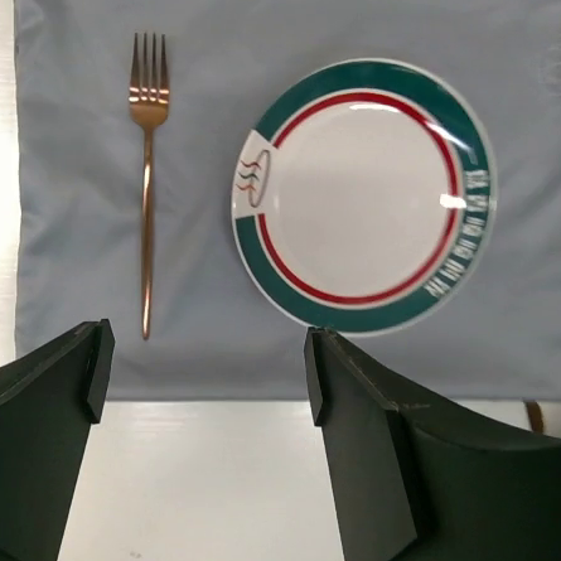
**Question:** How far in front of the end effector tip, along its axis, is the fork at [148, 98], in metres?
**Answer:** Looks like 0.230 metres.

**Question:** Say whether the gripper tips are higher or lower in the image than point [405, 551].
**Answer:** In the image, the gripper tips appear higher than point [405, 551].

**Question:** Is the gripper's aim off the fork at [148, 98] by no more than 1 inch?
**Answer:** no

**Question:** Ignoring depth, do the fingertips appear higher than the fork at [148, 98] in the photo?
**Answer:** No.

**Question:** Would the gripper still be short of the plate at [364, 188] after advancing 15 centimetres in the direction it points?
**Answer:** yes

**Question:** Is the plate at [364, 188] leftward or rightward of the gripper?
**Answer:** Right, judging by the image.

